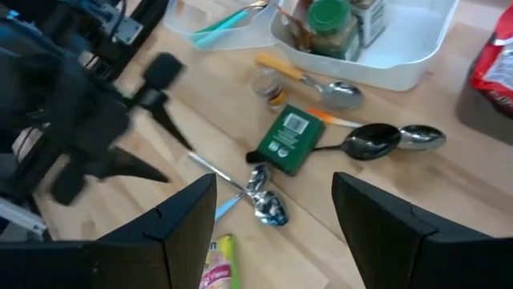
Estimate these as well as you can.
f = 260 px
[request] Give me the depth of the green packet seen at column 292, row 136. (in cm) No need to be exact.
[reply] Depth: 34 centimeters.
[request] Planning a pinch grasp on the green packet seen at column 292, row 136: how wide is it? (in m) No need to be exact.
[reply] I'd estimate 0.06 meters.
